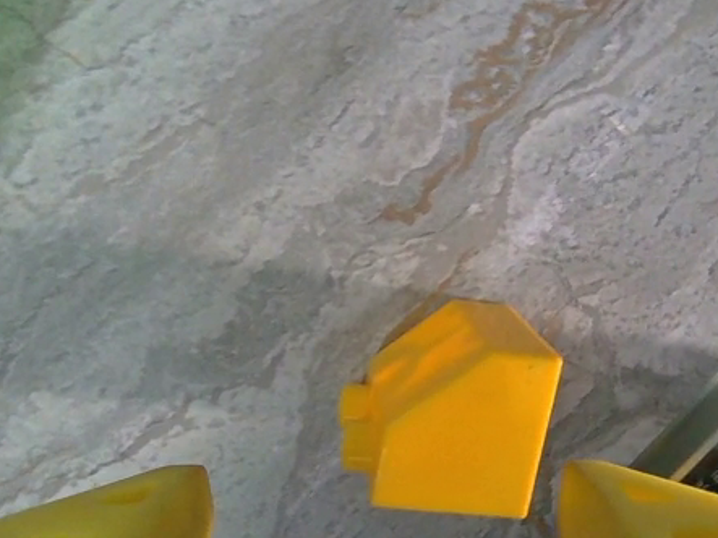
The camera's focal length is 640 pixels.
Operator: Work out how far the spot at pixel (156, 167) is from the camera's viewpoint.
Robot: 126mm from the camera.
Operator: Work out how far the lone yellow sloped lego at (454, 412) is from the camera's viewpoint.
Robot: 107mm from the camera.
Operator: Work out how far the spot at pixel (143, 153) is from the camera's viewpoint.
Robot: 125mm from the camera.
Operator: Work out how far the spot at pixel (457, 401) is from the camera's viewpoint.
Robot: 107mm from the camera.
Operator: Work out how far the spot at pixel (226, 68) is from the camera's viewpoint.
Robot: 122mm from the camera.
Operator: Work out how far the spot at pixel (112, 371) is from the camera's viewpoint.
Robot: 136mm from the camera.
